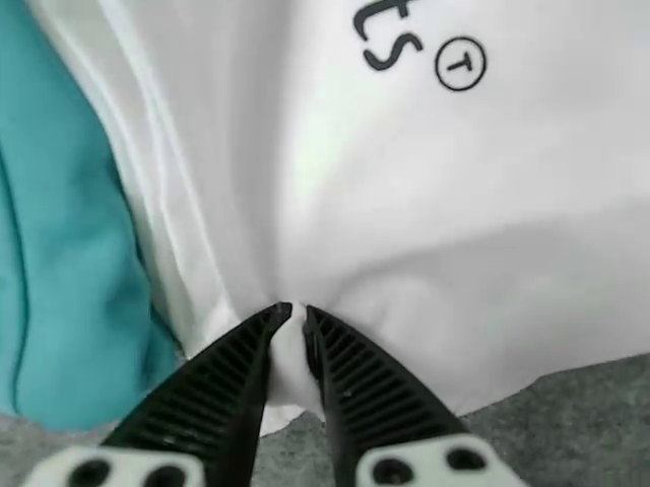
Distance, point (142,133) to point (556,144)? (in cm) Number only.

10.1

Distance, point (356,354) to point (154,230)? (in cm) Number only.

6.0

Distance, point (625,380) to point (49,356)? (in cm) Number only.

15.4

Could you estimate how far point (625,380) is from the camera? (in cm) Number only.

13.2

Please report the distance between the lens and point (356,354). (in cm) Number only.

10.6

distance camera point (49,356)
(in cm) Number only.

11.2

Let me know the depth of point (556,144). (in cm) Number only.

11.4

